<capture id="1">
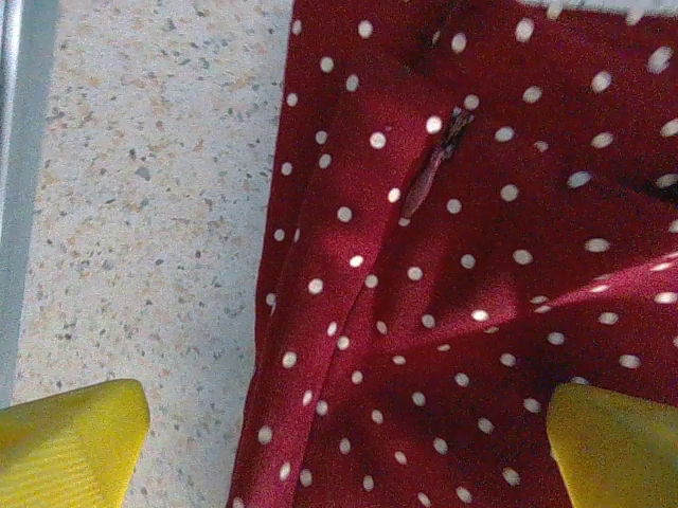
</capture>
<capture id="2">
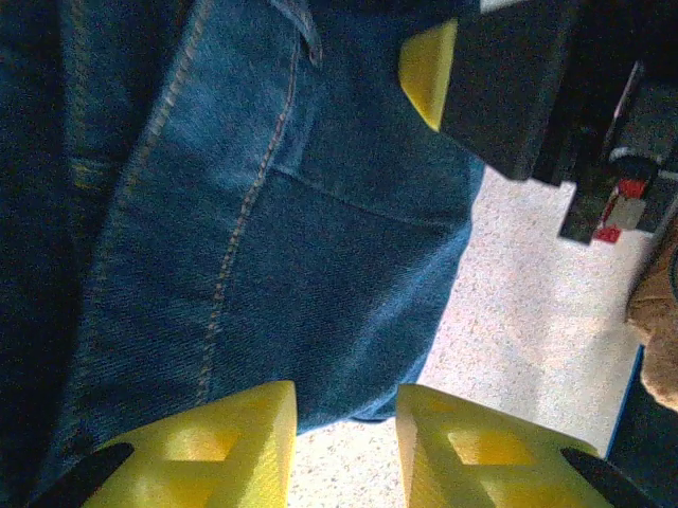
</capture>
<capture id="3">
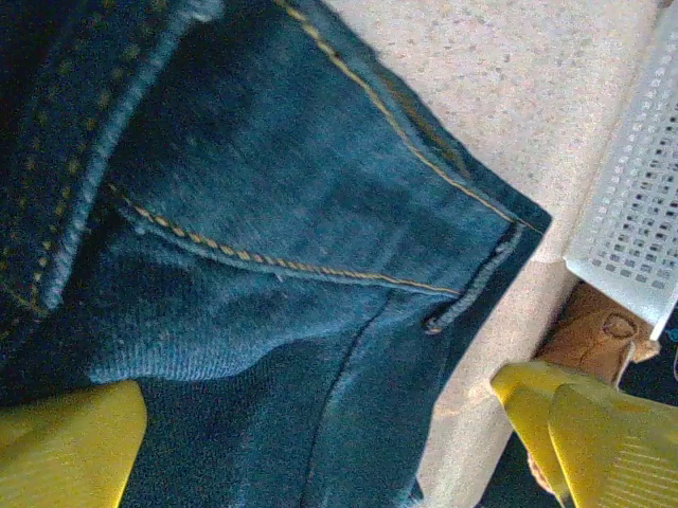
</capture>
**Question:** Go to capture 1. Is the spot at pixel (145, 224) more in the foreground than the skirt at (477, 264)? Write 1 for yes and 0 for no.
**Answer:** 0

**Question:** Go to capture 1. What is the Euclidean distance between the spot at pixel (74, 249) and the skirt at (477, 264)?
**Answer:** 5.3 inches

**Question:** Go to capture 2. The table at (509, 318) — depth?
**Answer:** 13.7 inches

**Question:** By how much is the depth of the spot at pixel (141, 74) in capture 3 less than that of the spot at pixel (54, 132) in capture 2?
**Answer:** 2.3 inches

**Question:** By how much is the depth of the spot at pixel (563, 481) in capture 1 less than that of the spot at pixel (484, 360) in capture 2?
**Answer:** 9.8 inches

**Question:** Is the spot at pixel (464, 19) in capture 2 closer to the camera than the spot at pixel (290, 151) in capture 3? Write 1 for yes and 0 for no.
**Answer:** 0

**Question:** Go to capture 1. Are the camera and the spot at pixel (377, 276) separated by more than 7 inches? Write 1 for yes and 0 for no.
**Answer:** 0

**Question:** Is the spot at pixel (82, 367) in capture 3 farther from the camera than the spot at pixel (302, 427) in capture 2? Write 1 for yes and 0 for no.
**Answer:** 0

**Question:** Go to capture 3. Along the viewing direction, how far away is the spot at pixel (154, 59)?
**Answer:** 2.8 inches

